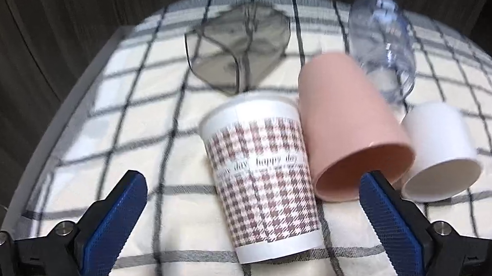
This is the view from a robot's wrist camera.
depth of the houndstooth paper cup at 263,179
Roughly 14.0 centimeters

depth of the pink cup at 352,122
Roughly 15.7 centimeters

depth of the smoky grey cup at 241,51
Roughly 23.7 centimeters

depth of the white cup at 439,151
Roughly 15.1 centimeters

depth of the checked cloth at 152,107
Roughly 24.1 centimeters

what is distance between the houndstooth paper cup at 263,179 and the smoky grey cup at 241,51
Roughly 13.0 centimeters

